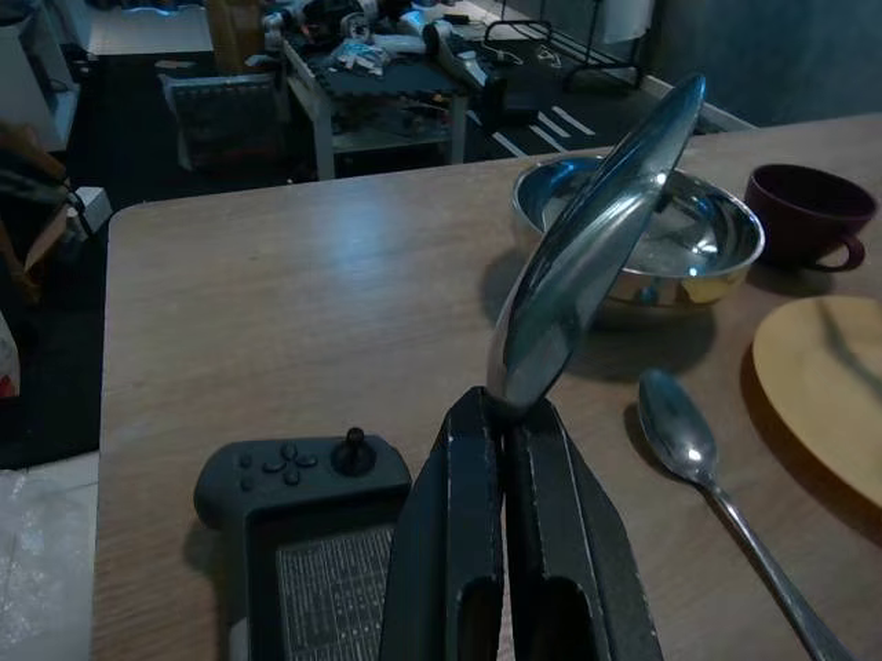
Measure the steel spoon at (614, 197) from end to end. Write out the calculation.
Actual span ≈ 6.2 cm
Opposite edges: (495, 399), (684, 81)
Apparent span = √((684 - 495)² + (399 - 81)²) = 370 px
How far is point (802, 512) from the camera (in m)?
0.280
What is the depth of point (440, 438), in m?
0.087
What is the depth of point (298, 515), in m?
0.231
